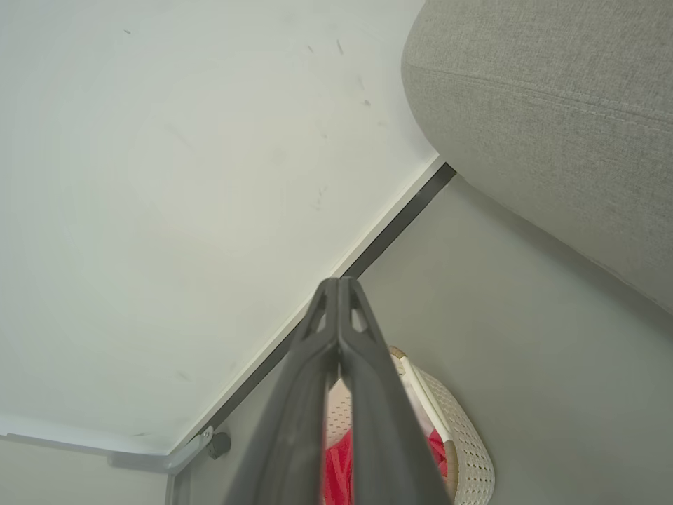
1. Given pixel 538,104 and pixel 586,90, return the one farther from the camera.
Pixel 538,104
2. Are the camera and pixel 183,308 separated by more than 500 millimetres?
Yep
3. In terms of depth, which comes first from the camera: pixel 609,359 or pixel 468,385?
Pixel 609,359
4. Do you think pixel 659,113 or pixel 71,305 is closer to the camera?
Pixel 659,113
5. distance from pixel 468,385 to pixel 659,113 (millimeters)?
About 448 millimetres
